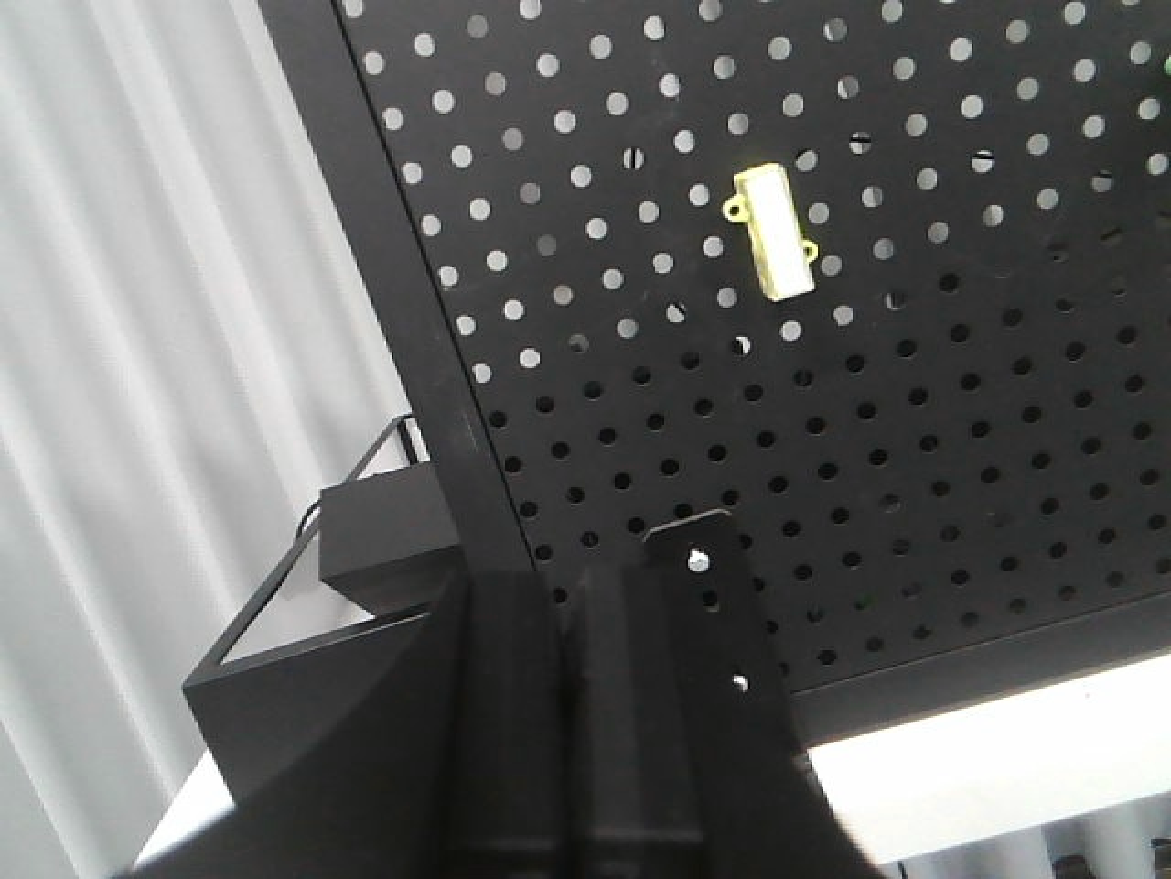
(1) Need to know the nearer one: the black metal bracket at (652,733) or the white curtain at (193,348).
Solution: black metal bracket
